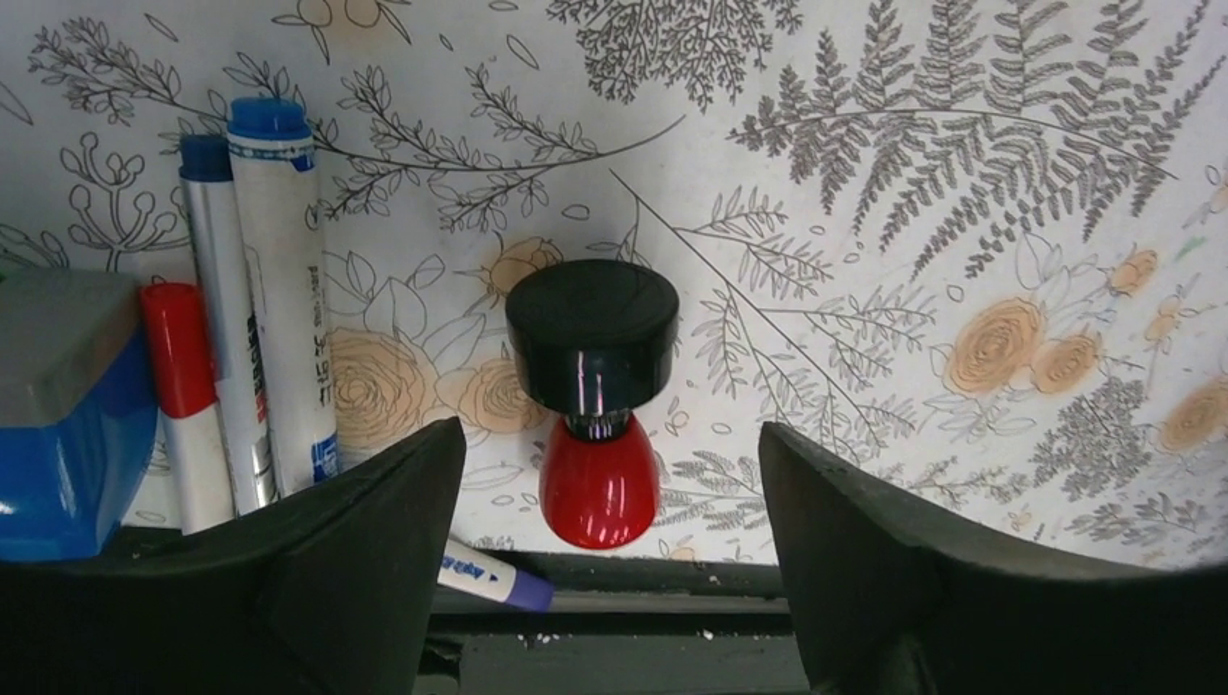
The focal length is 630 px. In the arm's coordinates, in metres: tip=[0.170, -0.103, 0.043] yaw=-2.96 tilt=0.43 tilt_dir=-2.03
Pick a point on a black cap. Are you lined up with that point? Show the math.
Black cap: pixel (591, 338)
Spot straight below the gripper: (599, 413)
Offset right in the image ≈ -0.003 m
Offset up in the image ≈ 0.027 m
Image right, in the arm's axes = (cos(yaw), sin(yaw)) = (cos(-2.96), sin(-2.96)) = (-0.984, -0.181)
Image up, in the arm's axes = (-sin(yaw), cos(yaw)) = (0.181, -0.984)
Move = offset right · image right + offset up · image up = -0.003 · (-0.984, -0.181) + 0.027 · (0.181, -0.984) = (0.008, -0.026) m
Target = tip + move = (0.170, -0.103) + (0.008, -0.026) = (0.178, -0.129) m
Distance to move = √(0.008² + (-0.026)²) = 0.027 m
Lined up (within 0.02 m)? 0.027 ≥ 0.02, so no
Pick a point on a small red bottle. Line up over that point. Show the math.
Small red bottle: pixel (597, 491)
Spot straight below the gripper: (599, 413)
Offset right in the image ≈ -0.001 m
Offset up in the image ≈ -0.024 m
Image right, in the arm's axes = (cos(yaw), sin(yaw)) = (cos(-2.96), sin(-2.96)) = (-0.984, -0.181)
Image up, in the arm's axes = (-sin(yaw), cos(yaw)) = (0.181, -0.984)
Move = offset right · image right + offset up · image up = -0.001 · (-0.984, -0.181) + (-0.024) · (0.181, -0.984) = (-0.003, 0.024) m
Target = tip + move = (0.170, -0.103) + (-0.003, 0.024) = (0.167, -0.079) m
Distance to move = √((-0.003)² + 0.024²) = 0.024 m
Already lined up (within 0.02 m)? 0.024 ≥ 0.02, so no
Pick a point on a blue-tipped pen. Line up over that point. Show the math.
Blue-tipped pen: pixel (494, 581)
Spot straight below the gripper: (599, 413)
Offset right in the image ≈ -0.031 m
Offset up in the image ≈ -0.086 m
Image right, in the arm's axes = (cos(yaw), sin(yaw)) = (cos(-2.96), sin(-2.96)) = (-0.984, -0.181)
Image up, in the arm's axes = (-sin(yaw), cos(yaw)) = (0.181, -0.984)
Move = offset right · image right + offset up · image up = -0.031 · (-0.984, -0.181) + (-0.086) · (0.181, -0.984) = (0.015, 0.090) m
Target = tip + move = (0.170, -0.103) + (0.015, 0.090) = (0.185, -0.013) m
Distance to move = √(0.015² + 0.090²) = 0.091 m
Already lined up (within 0.02 m)? 0.091 ≥ 0.02, so no
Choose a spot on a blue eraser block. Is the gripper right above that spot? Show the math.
Blue eraser block: pixel (64, 436)
Spot straight below the gripper: (599, 413)
Offset right in the image ≈ -0.103 m
Offset up in the image ≈ 0.020 m (measured in the arm's xy plane; from this camera angle, the point appears below the landing spot)
Image right, in the arm's axes = (cos(yaw), sin(yaw)) = (cos(-2.96), sin(-2.96)) = (-0.984, -0.181)
Image up, in the arm's axes = (-sin(yaw), cos(yaw)) = (0.181, -0.984)
Move = offset right · image right + offset up · image up = -0.103 · (-0.984, -0.181) + 0.020 · (0.181, -0.984) = (0.105, -0.001) m
Target = tip + move = (0.170, -0.103) + (0.105, -0.001) = (0.275, -0.104) m
Distance to move = √(0.105² + (-0.001)²) = 0.105 m
Lined up (within 0.02 m)? 0.105 ≥ 0.02, so no
